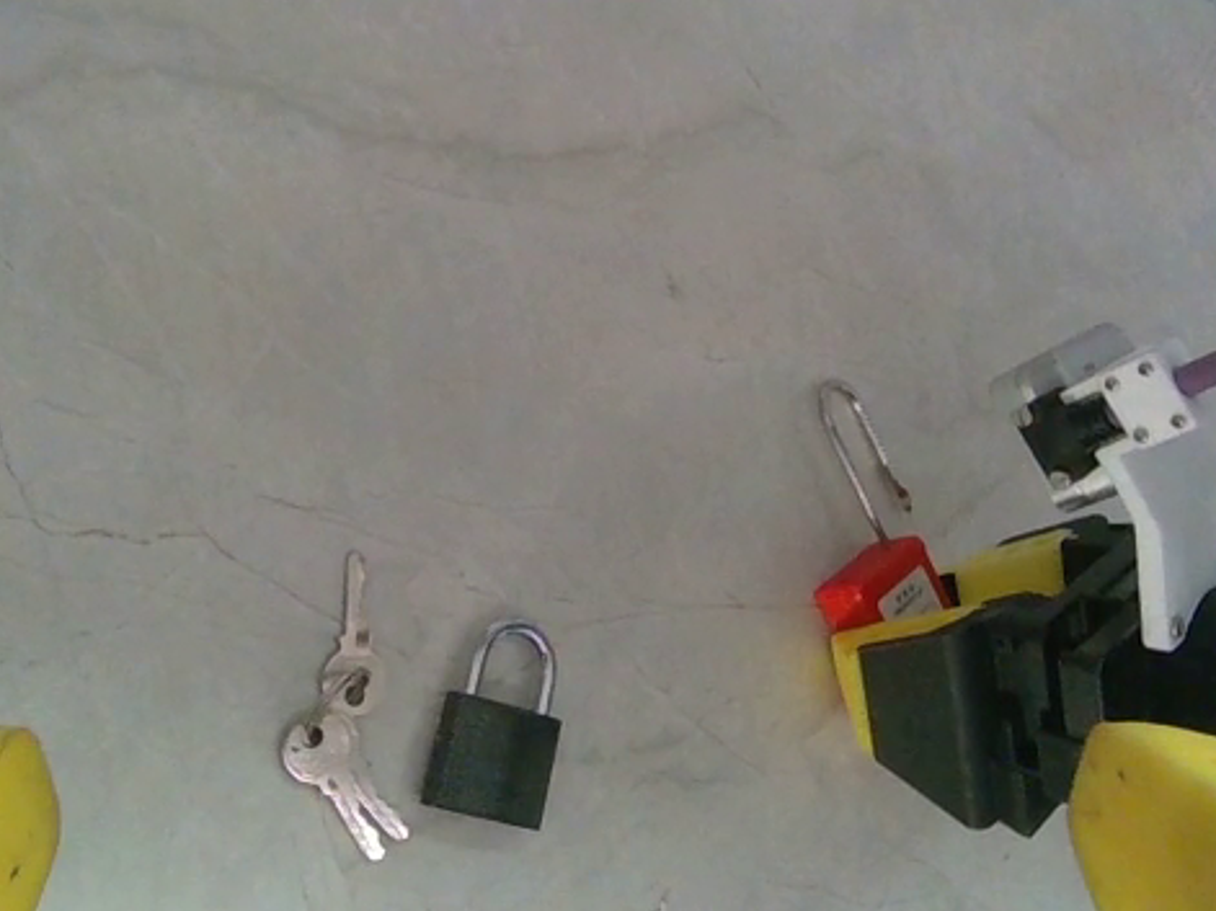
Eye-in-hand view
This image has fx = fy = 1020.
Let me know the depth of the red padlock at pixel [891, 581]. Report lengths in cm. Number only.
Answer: 32.8
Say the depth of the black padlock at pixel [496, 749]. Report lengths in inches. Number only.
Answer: 10.0
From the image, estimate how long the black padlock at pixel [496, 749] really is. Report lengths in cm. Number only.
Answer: 5.1
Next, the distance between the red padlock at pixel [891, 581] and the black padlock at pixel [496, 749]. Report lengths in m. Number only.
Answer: 0.147
